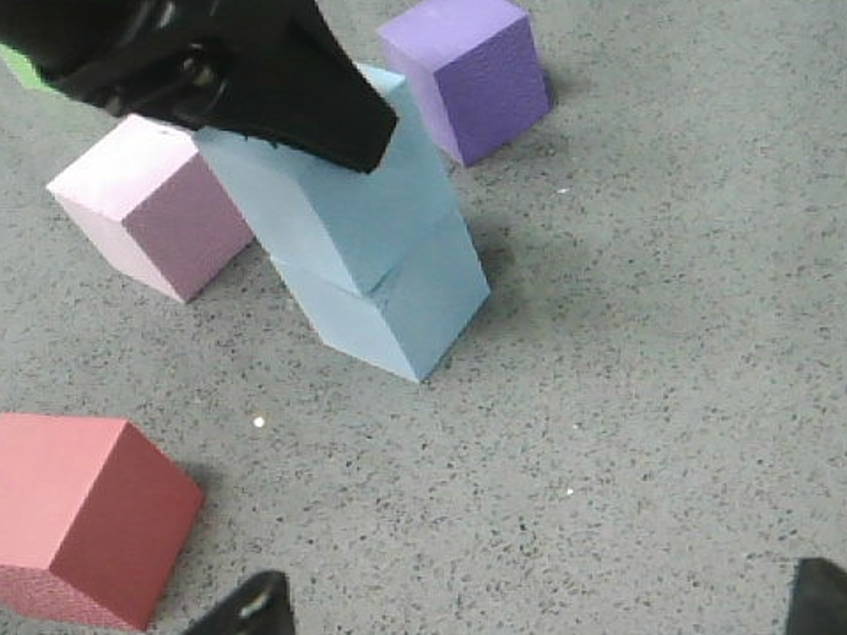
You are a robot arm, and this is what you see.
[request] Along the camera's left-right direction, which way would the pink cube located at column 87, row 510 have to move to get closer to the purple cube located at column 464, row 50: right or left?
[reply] right
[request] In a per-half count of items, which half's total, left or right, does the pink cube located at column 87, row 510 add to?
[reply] left
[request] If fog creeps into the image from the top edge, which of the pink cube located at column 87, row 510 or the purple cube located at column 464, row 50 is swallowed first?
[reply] the purple cube
